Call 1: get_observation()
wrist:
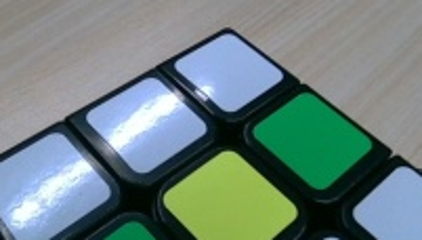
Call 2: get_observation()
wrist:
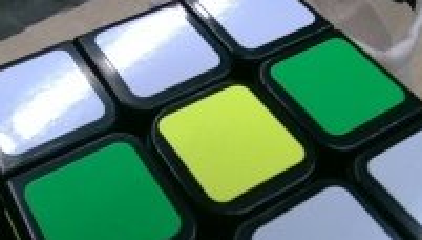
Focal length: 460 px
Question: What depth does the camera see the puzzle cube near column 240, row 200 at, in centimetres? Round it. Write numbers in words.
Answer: six centimetres

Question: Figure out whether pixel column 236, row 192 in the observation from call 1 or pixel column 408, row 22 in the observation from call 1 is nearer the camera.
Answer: pixel column 236, row 192 in the observation from call 1

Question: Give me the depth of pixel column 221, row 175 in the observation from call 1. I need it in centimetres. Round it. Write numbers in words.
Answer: seven centimetres

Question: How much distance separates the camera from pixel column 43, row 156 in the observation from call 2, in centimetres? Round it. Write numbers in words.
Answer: seven centimetres

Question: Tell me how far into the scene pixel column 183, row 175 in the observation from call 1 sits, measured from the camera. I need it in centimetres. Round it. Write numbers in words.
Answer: seven centimetres

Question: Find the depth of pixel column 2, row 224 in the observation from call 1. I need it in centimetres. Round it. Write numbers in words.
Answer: six centimetres

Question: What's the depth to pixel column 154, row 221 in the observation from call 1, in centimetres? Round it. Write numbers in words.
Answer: six centimetres

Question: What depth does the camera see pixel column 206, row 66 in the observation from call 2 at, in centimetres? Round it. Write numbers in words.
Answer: eight centimetres

